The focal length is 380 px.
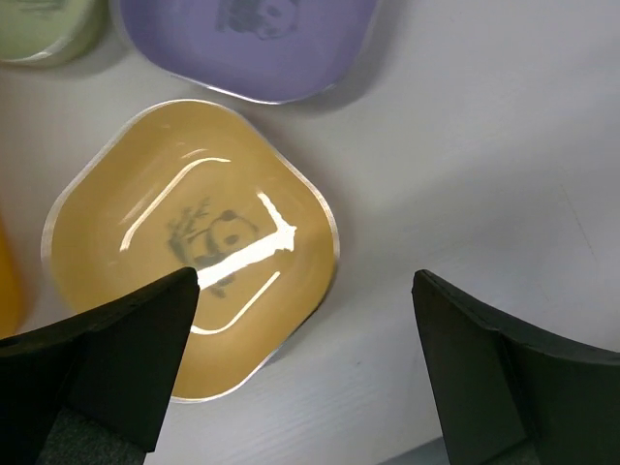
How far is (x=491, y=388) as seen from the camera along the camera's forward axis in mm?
82

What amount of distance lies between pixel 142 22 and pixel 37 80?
90mm

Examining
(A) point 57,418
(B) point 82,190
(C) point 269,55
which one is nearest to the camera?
(A) point 57,418

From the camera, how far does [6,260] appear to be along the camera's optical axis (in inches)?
9.03

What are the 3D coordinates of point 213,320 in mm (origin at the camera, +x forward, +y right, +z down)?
(233, -64, 55)

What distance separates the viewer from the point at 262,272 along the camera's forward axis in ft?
0.758

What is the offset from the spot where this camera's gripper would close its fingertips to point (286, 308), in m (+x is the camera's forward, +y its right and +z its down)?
(0.077, -0.013, 0.028)

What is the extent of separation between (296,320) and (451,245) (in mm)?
100

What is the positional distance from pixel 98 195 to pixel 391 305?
18.3cm

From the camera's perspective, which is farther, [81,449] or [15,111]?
[15,111]

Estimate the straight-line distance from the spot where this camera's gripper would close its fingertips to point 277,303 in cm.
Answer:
8.6

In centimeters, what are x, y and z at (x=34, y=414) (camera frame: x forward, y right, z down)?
(6.5, -4.9, 3.2)

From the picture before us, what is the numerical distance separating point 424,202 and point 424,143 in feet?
0.115

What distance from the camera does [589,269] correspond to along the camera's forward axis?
0.216 metres

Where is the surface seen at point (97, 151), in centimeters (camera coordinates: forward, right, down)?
(24.2, -14.2, -5.0)

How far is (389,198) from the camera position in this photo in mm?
226

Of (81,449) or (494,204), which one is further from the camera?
(494,204)

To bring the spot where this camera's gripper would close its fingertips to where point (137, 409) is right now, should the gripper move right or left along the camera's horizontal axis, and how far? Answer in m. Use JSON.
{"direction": "left", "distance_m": 0.043}

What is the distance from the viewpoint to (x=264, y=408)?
0.232 metres

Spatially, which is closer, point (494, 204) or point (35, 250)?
point (494, 204)

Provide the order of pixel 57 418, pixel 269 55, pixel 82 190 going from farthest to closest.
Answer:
1. pixel 269 55
2. pixel 82 190
3. pixel 57 418

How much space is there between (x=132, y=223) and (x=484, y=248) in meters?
0.214

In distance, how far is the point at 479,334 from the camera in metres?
0.088

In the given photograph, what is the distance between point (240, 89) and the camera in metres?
0.233

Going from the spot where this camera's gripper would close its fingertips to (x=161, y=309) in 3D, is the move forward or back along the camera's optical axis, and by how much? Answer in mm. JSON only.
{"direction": "back", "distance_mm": 34}

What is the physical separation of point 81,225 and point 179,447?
0.149 m

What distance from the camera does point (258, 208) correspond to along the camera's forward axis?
9.11 inches
